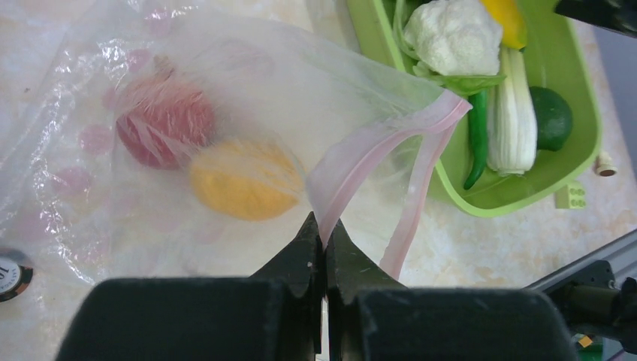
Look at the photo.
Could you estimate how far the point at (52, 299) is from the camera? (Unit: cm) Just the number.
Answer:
25.4
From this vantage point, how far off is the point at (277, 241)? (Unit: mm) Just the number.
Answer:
323
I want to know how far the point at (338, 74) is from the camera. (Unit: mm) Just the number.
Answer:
369
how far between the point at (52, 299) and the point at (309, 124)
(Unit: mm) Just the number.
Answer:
269
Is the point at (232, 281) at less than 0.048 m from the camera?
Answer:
yes
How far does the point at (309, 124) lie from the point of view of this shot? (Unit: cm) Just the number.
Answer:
34.9
